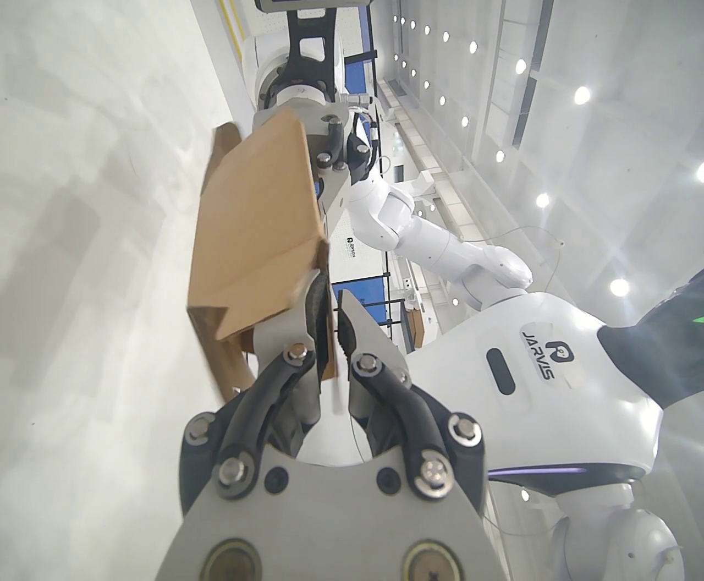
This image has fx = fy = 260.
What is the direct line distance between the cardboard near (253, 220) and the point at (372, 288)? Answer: 394.3 cm
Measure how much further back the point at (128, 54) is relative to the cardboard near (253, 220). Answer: 13.5 cm
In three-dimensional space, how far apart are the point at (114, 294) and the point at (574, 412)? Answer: 51.8 cm
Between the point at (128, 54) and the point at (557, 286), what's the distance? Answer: 525.1 cm
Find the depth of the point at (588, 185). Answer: 320.6 cm
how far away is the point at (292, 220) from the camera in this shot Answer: 11.0 cm
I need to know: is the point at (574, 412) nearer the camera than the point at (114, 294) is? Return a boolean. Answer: false
